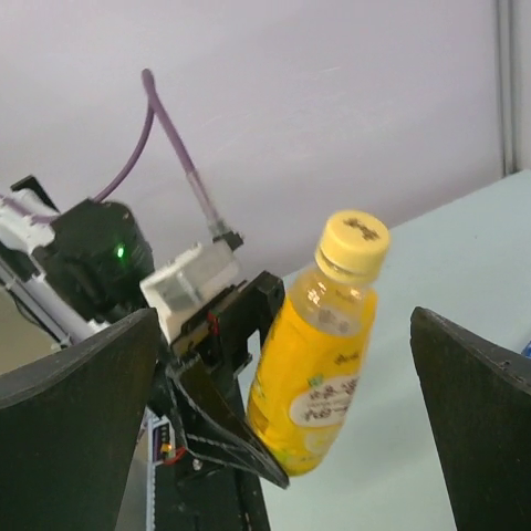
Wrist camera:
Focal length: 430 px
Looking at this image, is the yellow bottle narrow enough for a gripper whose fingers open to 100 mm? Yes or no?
yes
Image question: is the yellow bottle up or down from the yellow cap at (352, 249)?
down
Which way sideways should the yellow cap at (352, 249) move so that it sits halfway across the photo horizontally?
left
